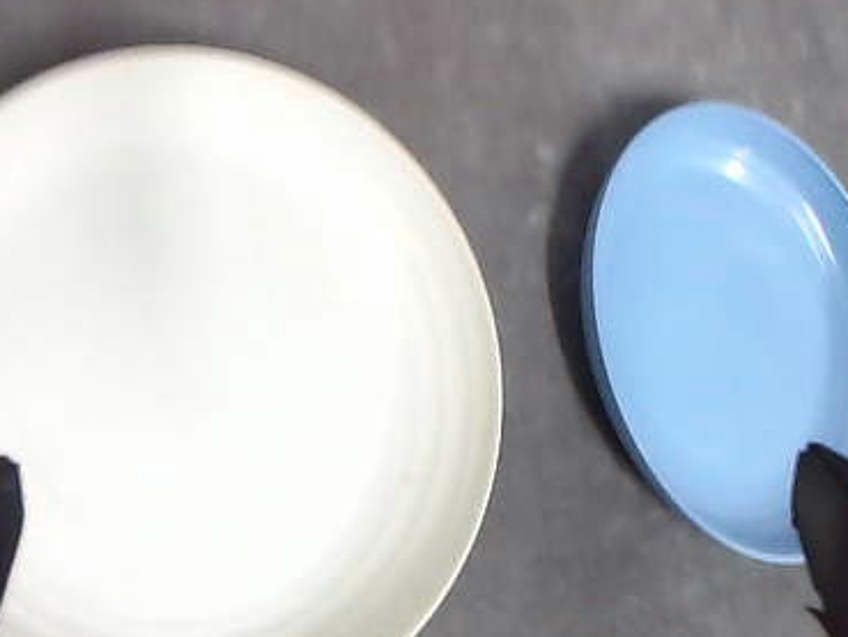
<question>Along the gripper's forward direction, how far do the fingertips have left to the blue plate seen at (741, 320)?</question>
<answer>12.9 inches.</answer>
<question>Sideways distance, fingertips to the white plate seen at (178, 389)?</question>
<answer>Left: 2.9 inches.</answer>
<question>The white plate seen at (178, 389) — how far ahead of the fingertips along the approach axis?</question>
<answer>7.3 inches.</answer>
<question>In which direction and by how much should the end effector translate sideways to align with the blue plate seen at (741, 320)?</question>
<answer>Right: 5.9 inches.</answer>
